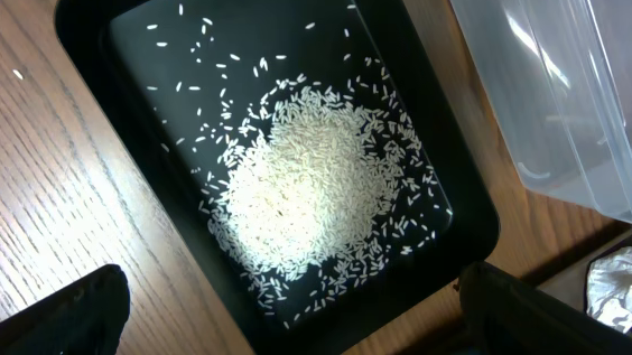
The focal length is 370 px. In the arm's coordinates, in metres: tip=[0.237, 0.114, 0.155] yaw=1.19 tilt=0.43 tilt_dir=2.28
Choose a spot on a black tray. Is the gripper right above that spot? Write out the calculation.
Black tray: pixel (103, 19)
Where the gripper would land: (242, 184)
Gap right in the picture ≈ -0.084 m
Gap up in the picture ≈ 0.105 m
Picture right, in the arm's axes = (cos(yaw), sin(yaw)) = (cos(1.19), sin(1.19)) = (0.372, 0.928)
Picture up, in the arm's axes = (-sin(yaw), cos(yaw)) = (-0.928, 0.372)
Move = gap right * picture right + gap up * picture up = -0.084 * (0.372, 0.928) + 0.105 * (-0.928, 0.372) = (-0.129, -0.039) m
Goal = tip + move = (0.237, 0.114) + (-0.129, -0.039) = (0.108, 0.075) m
Length of the move = sqrt((-0.129)^2 + (-0.039)^2) = 0.135 m
Lined up (within 0.02 m)? 0.135 >= 0.02, so no
